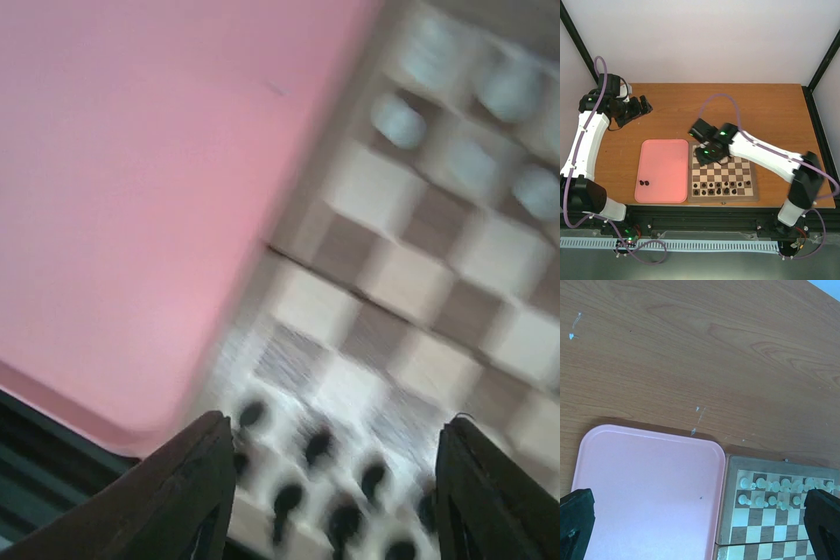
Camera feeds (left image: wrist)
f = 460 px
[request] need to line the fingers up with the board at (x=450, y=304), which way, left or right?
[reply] right
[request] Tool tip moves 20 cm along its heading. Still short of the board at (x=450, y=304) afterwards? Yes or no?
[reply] No
